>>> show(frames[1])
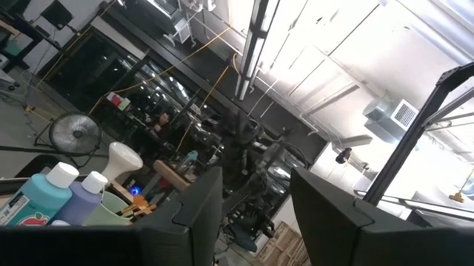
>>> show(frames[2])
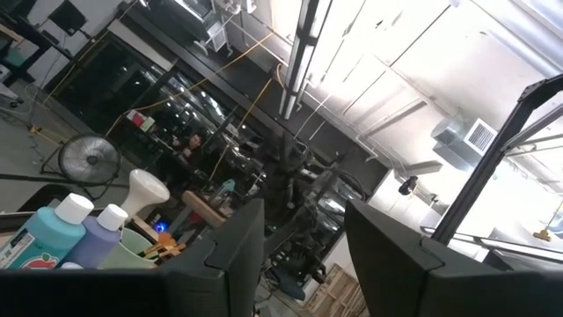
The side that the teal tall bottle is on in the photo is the left.
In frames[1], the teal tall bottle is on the left.
